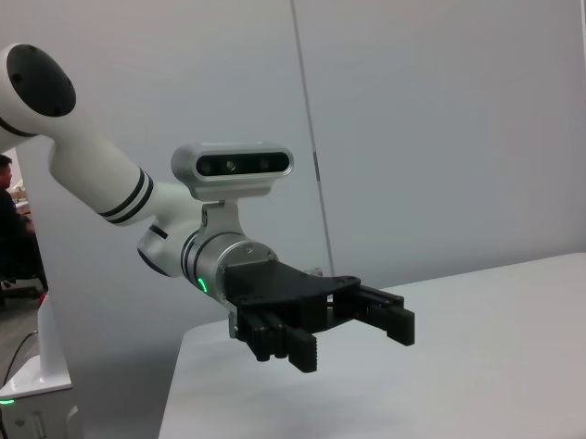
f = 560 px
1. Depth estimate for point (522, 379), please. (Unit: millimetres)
542 mm.
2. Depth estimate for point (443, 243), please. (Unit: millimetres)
878 mm.
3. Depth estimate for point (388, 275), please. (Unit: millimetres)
880 mm.
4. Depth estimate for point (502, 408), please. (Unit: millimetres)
502 mm.
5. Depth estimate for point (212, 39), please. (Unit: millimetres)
778 mm.
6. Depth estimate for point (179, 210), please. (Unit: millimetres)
530 mm.
